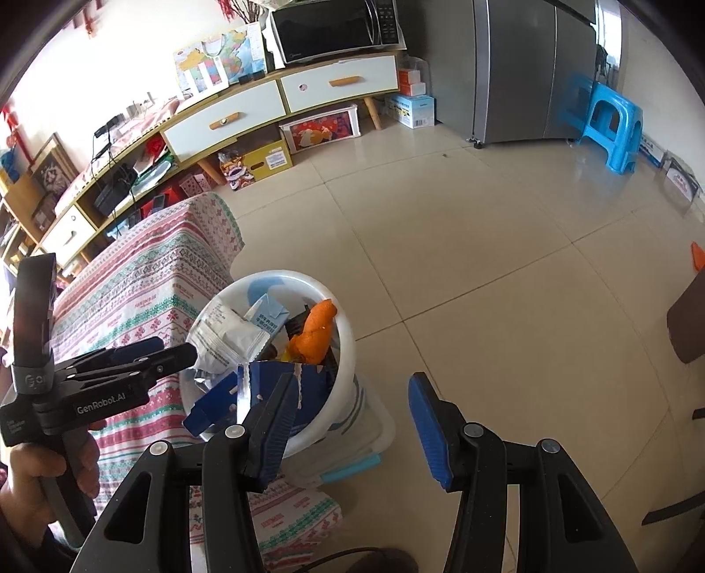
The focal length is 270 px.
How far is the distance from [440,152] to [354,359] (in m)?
1.003

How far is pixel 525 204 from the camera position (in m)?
0.701

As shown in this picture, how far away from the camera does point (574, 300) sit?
520 mm

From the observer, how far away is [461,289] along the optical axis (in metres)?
0.584

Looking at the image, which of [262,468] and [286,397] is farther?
[286,397]

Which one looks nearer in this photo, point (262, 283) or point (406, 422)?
point (262, 283)

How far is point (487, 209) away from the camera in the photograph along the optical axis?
27.78 inches

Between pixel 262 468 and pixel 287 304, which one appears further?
pixel 287 304

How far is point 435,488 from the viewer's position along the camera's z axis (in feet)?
1.293

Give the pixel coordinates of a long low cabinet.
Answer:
(282, 102)

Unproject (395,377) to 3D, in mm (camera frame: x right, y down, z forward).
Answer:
(79, 130, 509)

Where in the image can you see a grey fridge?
(528, 66)

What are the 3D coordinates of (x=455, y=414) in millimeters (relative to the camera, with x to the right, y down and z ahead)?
(35, 36, 84)

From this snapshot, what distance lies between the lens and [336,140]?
103.9 cm

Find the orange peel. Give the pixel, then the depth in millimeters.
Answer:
[315, 332], 235 millimeters

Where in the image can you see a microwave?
[334,26]

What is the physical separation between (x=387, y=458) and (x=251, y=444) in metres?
0.440

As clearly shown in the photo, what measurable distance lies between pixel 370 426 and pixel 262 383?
231mm

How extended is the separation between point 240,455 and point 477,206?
0.846 meters

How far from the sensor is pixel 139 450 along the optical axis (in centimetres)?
18.3

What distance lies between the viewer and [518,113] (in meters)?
0.727
